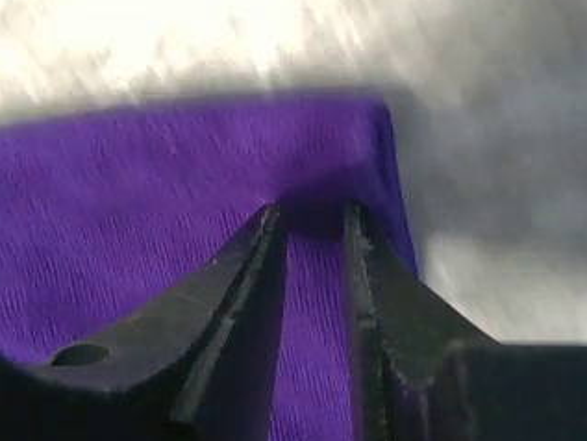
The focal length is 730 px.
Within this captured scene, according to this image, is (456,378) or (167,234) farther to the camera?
(167,234)

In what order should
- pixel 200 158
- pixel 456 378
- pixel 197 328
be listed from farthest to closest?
pixel 200 158
pixel 197 328
pixel 456 378

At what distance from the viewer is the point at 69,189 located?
0.569ft

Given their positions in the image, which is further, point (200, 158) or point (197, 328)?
point (200, 158)

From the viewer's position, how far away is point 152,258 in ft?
0.57

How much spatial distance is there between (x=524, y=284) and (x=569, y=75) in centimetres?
4.6

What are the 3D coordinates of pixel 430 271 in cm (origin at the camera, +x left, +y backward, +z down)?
(-2.9, -15.6, 1.1)

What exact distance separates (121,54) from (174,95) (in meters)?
0.01

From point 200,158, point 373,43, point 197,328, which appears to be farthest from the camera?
point 200,158

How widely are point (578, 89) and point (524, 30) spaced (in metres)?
0.01

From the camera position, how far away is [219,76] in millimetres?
151

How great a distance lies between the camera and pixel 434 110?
139mm

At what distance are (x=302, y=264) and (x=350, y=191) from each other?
2.2 cm

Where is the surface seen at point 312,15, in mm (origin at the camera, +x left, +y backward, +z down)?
(-4, -139, -40)

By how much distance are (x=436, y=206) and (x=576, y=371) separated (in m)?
0.12

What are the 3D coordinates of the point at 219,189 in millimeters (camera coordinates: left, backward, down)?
(16, -161, -7)

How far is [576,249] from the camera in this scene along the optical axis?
0.470 feet

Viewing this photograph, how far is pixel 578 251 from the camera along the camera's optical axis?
0.14 m

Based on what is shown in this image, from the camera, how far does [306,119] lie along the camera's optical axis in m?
0.15

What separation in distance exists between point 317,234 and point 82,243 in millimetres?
59

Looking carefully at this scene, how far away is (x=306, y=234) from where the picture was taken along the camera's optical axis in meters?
0.16

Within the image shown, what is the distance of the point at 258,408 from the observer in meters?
0.11
